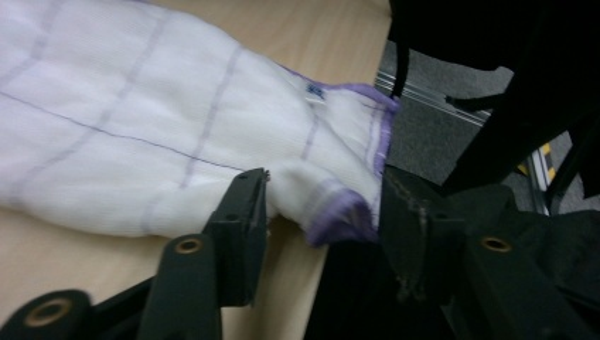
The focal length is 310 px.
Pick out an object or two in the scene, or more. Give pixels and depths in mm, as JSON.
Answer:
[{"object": "cloth", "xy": [143, 135], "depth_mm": 126}]

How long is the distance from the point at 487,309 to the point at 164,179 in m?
0.103

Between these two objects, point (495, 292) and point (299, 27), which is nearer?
point (495, 292)

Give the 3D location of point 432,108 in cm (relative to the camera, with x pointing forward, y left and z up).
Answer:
(119.8, -51.7, 24.2)

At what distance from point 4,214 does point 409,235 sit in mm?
143

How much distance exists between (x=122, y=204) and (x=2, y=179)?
0.155ft

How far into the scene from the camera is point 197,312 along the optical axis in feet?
0.158

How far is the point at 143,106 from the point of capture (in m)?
0.139

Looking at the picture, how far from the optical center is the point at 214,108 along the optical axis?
0.151 meters

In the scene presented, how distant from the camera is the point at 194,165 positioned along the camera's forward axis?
0.400 feet

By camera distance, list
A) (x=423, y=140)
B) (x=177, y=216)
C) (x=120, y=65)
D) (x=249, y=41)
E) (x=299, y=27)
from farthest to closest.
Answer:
(x=423, y=140) → (x=299, y=27) → (x=249, y=41) → (x=120, y=65) → (x=177, y=216)

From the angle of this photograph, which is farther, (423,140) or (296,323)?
(423,140)

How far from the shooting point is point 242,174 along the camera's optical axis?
3.79 inches

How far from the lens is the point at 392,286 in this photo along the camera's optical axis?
21.3 cm

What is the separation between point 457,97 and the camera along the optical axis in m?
1.252

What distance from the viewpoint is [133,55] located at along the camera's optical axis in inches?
6.01

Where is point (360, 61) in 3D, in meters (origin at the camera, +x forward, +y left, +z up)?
(0.214, -0.042, 0.076)

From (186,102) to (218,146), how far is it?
3.4 centimetres
